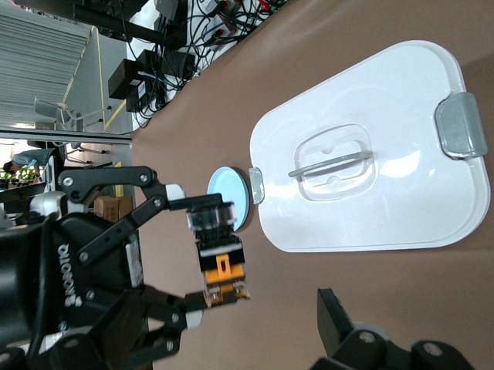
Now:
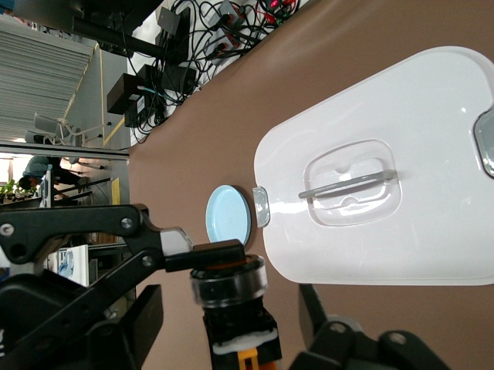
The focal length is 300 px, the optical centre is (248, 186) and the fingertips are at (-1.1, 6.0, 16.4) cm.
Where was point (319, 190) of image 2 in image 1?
[306, 168]
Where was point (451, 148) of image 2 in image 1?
[416, 131]
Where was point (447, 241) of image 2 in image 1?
[412, 211]
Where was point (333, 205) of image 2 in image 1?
[319, 182]
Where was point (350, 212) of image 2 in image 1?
[333, 188]
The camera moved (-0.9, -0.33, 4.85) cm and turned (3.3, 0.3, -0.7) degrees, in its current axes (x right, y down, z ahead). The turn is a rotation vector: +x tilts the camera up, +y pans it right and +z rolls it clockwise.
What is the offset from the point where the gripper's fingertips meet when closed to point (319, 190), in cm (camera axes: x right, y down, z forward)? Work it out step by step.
Match in image 1: (306, 168)
Lens distortion: small
With the camera's turn undone = (306, 168) rotated by (-3.3, -0.3, 0.7) degrees = (304, 186)
Shift in x = 304 - 319 = -15 px
Pixels from centre = 304 - 248 = 56 px
Depth = (focal length * move right - pixels from centre * move ahead) / shift = (300 * (-0.9) - 56 * 4.85) / (-15) = (-270 - 271.6) / (-15) = -541.6 / (-15) = 36.1 cm
Right of the camera = (x - centre x) * depth / focal length = (319 - 248) * 36.1 / 300 = 8.5 cm
Down from the camera = (y - centre y) * depth / focal length = (190 - 186) * 36.1 / 300 = 0.5 cm
From the fingertips = (right, down, depth) - fingertips = (8.5, 0.5, 36.1) - (-1.1, 6.0, 16.4) = (9.6, -5.5, 19.7) cm
Would closing now pinch that exact spot? no
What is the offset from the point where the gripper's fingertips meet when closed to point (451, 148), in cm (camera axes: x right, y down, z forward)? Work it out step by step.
Match in image 1: (416, 131)
Lens distortion: small
With the camera's turn undone = (416, 131) rotated by (-3.3, -0.3, 0.7) degrees = (413, 151)
Shift in x = 413 - 451 = -38 px
Pixels from centre = 413 - 248 = 165 px
Depth = (focal length * move right - pixels from centre * move ahead) / shift = (300 * (-0.9) - 165 * 4.85) / (-38) = (-270 - 800.25) / (-38) = -1070.25 / (-38) = 28.2 cm
Right of the camera ≈ 19.3 cm
Down from the camera ≈ -3.6 cm
From the fingertips = (right, down, depth) - fingertips = (19.3, -3.6, 28.2) - (-1.1, 6.0, 16.4) = (20.4, -9.6, 11.8) cm
Would closing now pinch that exact spot? no
